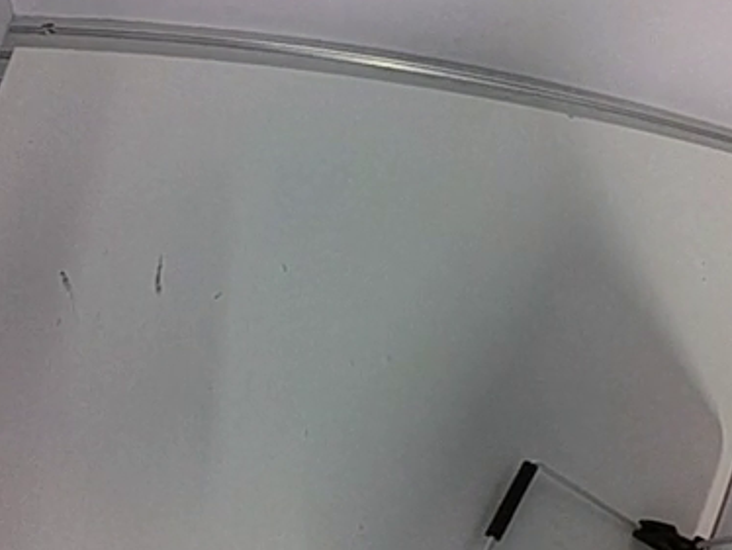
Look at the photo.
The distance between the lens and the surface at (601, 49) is 550 mm.
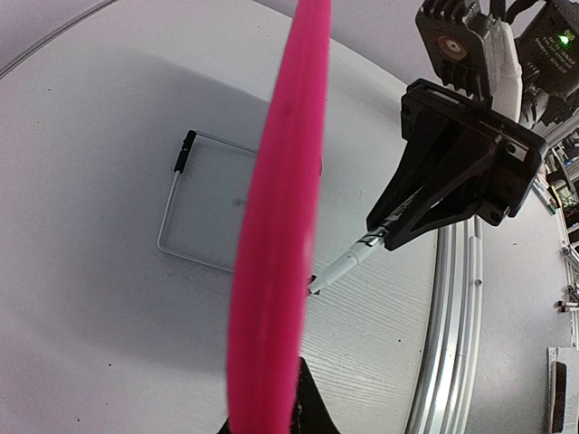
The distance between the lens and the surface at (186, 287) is 281 mm.
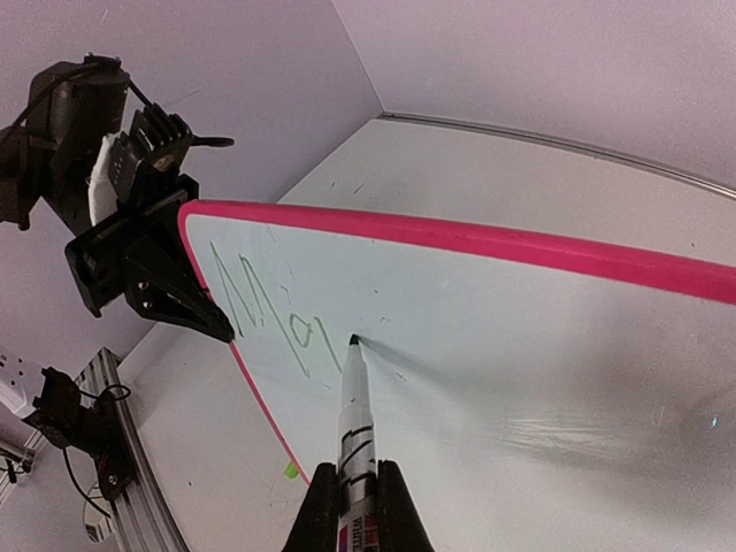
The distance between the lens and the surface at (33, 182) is 218 mm.
